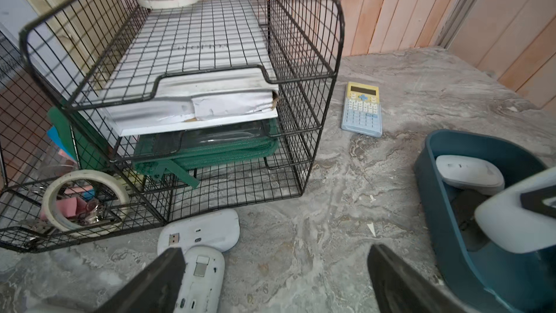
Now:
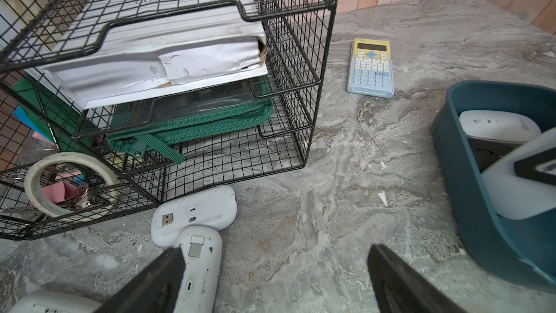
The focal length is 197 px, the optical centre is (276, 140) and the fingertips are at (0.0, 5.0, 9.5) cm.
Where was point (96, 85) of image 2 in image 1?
[135, 117]
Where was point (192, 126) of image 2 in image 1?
[207, 155]
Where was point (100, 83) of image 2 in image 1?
[139, 116]
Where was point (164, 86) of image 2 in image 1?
[190, 121]
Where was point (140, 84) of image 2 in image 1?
[170, 118]
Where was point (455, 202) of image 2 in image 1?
[434, 236]
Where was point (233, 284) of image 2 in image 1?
[232, 305]
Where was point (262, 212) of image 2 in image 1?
[262, 236]
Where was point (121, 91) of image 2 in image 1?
[154, 123]
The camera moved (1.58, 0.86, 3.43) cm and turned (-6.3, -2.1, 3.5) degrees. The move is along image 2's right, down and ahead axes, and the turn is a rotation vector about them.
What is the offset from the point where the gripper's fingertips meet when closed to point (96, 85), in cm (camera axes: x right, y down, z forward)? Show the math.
Match in image 1: (135, 117)
Lens distortion: small
With the camera's turn undone = (135, 117) rotated by (6.3, 2.1, -3.5) degrees = (142, 104)
Shift in x = 142 - 96 = 46 px
Pixels from centre = 142 - 276 = -134 px
Depth = (focal length * move right - pixels from centre * move ahead) / shift = (197 * 1.58 - (-134) * 3.43) / 46 = (311.26 - (-459.62)) / 46 = 770.88 / 46 = 16.8 cm
Right of the camera: about -15.3 cm
Down from the camera: about -4.4 cm
Offset = (right, down, depth) - fingertips = (-15.3, -4.4, 16.8) - (0.0, 5.0, 9.5) = (-15.3, -9.4, 7.3) cm
Would closing now pinch that exact spot? no
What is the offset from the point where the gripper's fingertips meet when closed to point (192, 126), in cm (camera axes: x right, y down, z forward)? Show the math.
Match in image 1: (207, 155)
Lens distortion: small
With the camera's turn undone = (207, 155) rotated by (6.3, 2.1, -3.5) degrees = (216, 137)
Shift in x = 216 - 192 = 24 px
Pixels from centre = 216 - 276 = -60 px
Depth = (focal length * move right - pixels from centre * move ahead) / shift = (197 * 1.58 - (-60) * 3.43) / 24 = (311.26 - (-205.8)) / 24 = 517.06 / 24 = 21.5 cm
Right of the camera = (x - centre x) * depth / focal length = (192 - 276) * 21.5 / 197 = -9.2 cm
Down from the camera = (y - centre y) * depth / focal length = (126 - 140) * 21.5 / 197 = -1.5 cm
Offset = (right, down, depth) - fingertips = (-9.2, -1.5, 21.5) - (0.0, 5.0, 9.5) = (-9.2, -6.5, 12.0) cm
Would closing now pinch that exact spot? no
